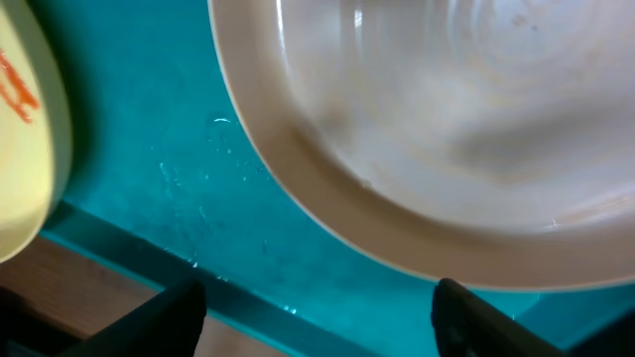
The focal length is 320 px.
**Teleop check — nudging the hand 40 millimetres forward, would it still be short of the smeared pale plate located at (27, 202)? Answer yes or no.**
yes

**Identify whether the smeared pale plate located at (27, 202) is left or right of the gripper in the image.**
left

